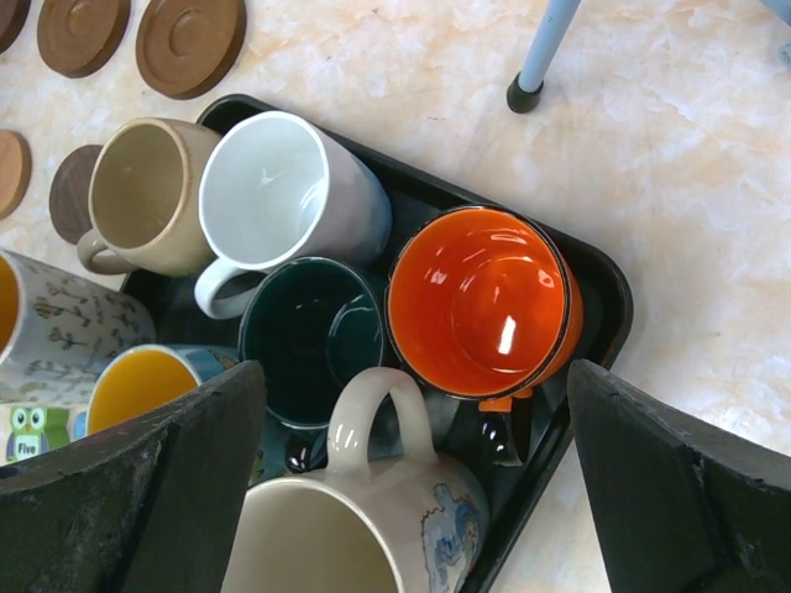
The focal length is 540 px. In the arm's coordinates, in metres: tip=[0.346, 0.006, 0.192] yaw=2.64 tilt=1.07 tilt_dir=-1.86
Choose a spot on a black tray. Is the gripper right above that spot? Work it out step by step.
Black tray: pixel (420, 194)
Spot straight below the gripper: (529, 381)
Offset right in the picture ≈ -0.064 m
Offset up in the picture ≈ 0.117 m
Picture right, in the arm's axes = (cos(yaw), sin(yaw)) = (cos(2.64), sin(2.64)) = (-0.877, 0.481)
Picture up, in the arm's axes = (-sin(yaw), cos(yaw)) = (-0.481, -0.877)
Move = offset right × picture right + offset up × picture up = -0.064 × (-0.877, 0.481) + 0.117 × (-0.481, -0.877) = (0.000, -0.133) m
New position = tip + move = (0.346, 0.006) + (0.000, -0.133) = (0.346, -0.127) m
Distance to move = √(0.000² + (-0.133)²) = 0.133 m
Lined up (within 0.02 m)? 0.133 ≥ 0.02, so no
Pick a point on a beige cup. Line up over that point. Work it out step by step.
Beige cup: pixel (143, 235)
Spot straight below the gripper: (529, 381)
Offset right in the picture ≈ -0.230 m
Offset up in the picture ≈ 0.091 m
Picture right, in the arm's axes = (cos(yaw), sin(yaw)) = (cos(2.64), sin(2.64)) = (-0.877, 0.481)
Picture up, in the arm's axes = (-sin(yaw), cos(yaw)) = (-0.481, -0.877)
Move = offset right × picture right + offset up × picture up = -0.230 × (-0.877, 0.481) + 0.091 × (-0.481, -0.877) = (0.158, -0.190) m
New position = tip + move = (0.346, 0.006) + (0.158, -0.190) = (0.504, -0.184) m
Distance to move = √(0.158² + (-0.190)²) = 0.247 m
Lined up before the move (within 0.02 m)? 0.247 ≥ 0.02, so no
